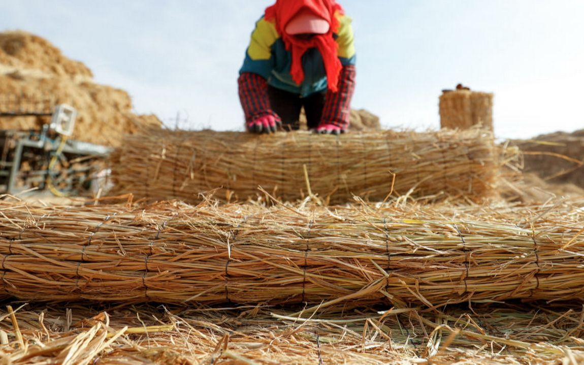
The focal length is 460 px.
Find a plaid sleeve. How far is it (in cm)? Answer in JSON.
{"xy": [341, 100], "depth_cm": 232.7}
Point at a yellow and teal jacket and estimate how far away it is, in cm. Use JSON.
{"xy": [280, 59], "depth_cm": 232.3}
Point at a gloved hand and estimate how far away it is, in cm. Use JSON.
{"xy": [264, 124], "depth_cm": 210.8}
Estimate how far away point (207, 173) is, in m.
2.017
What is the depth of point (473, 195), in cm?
201.8
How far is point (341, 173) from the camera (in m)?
1.984
